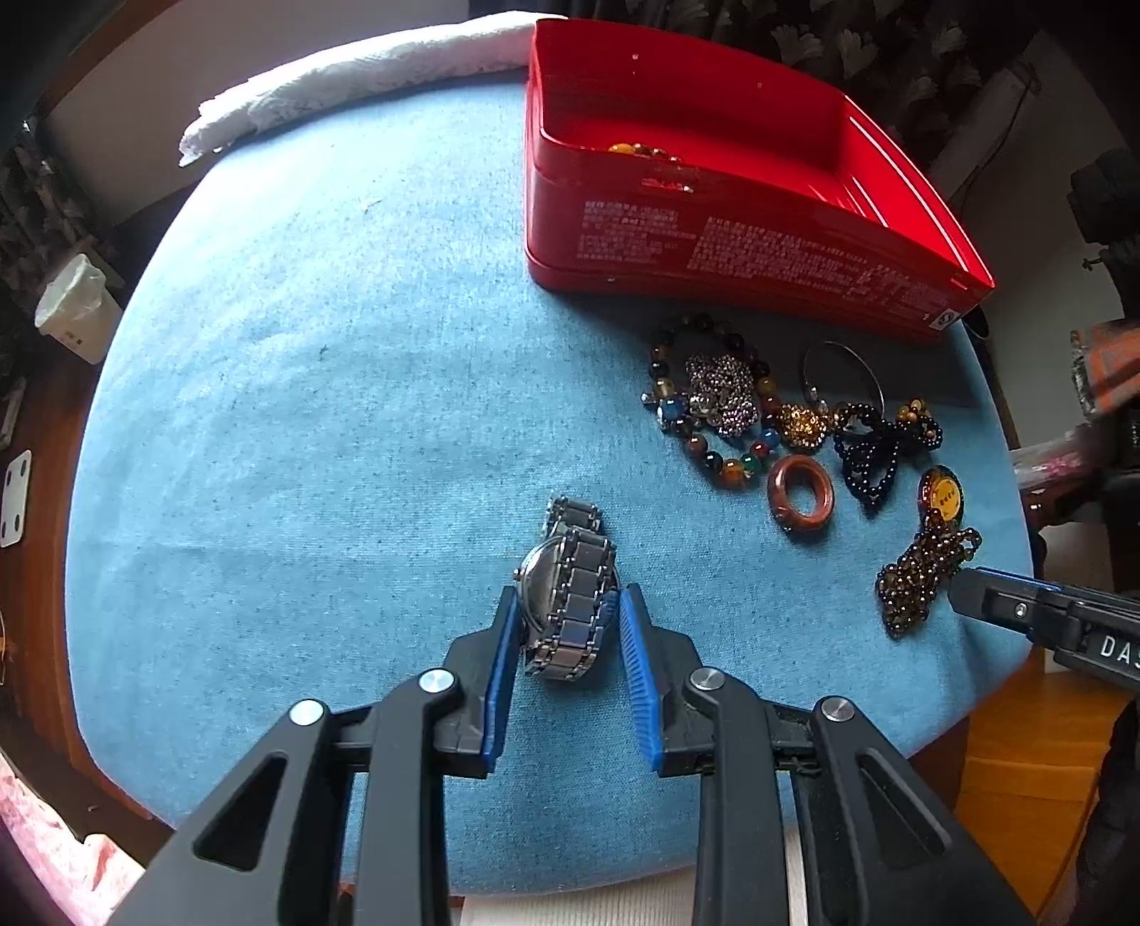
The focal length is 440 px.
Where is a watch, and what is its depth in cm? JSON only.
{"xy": [568, 577], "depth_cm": 11.6}
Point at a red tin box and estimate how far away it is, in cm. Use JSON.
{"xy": [789, 204], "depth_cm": 11.6}
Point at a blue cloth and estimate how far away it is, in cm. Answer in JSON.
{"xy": [342, 409], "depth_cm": 14.2}
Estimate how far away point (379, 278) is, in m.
0.160
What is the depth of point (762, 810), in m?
0.045
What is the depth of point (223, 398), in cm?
13.8
